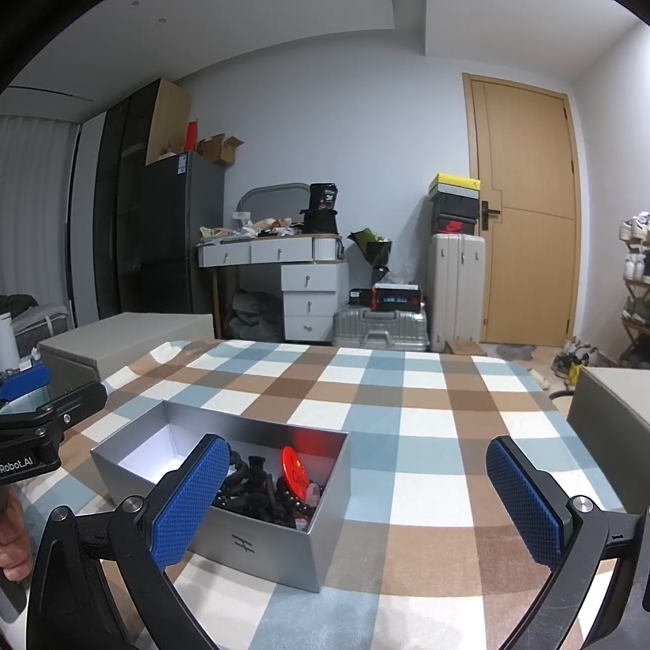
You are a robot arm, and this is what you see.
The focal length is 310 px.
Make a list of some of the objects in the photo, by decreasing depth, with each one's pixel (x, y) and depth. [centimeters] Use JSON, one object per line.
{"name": "white drawer cabinet", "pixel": [305, 328], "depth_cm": 182.5}
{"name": "cardboard box", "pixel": [221, 149], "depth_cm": 181.2}
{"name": "white drawer cabinet", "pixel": [236, 253], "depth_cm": 172.7}
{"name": "white drawer cabinet", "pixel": [283, 249], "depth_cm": 167.6}
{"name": "wooden door", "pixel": [522, 136], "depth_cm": 163.9}
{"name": "white suitcase", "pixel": [456, 269], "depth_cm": 154.9}
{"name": "silver suitcase", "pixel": [357, 327], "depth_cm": 151.8}
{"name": "yellow box", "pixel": [440, 178], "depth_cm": 150.4}
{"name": "red plastic disc", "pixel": [296, 476], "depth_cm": 19.6}
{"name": "gray open box", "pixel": [131, 461], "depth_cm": 19.3}

